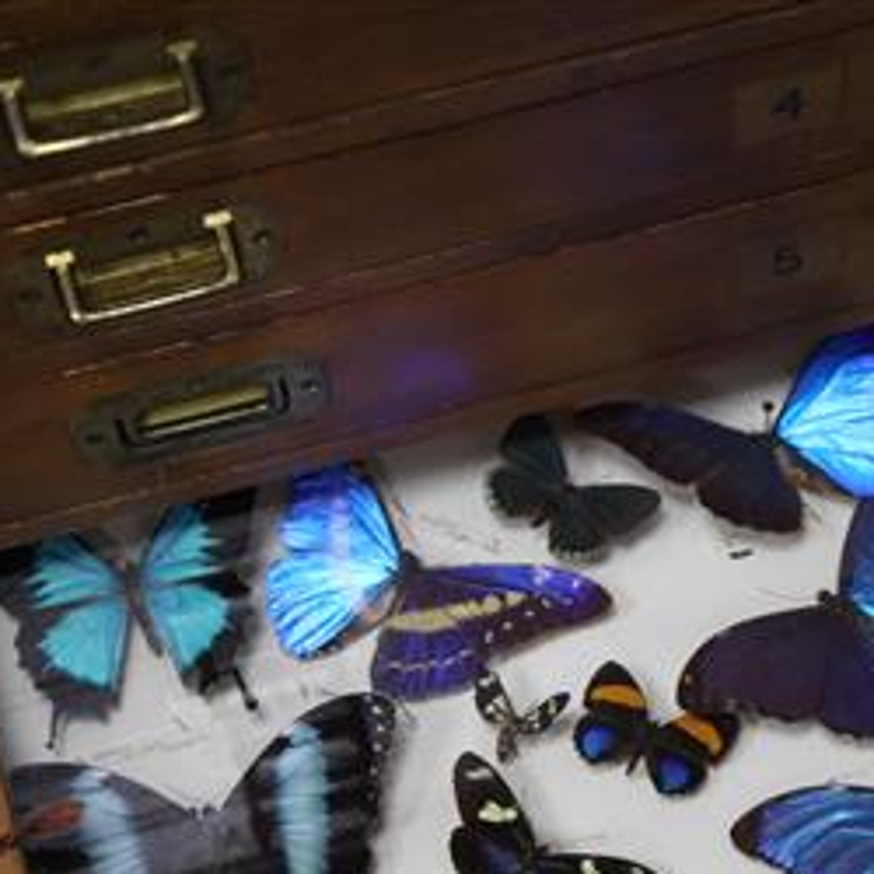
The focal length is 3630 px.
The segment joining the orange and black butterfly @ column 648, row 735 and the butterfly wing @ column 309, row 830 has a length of 4.1 inches.
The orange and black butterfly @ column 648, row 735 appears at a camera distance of 43.3 inches.
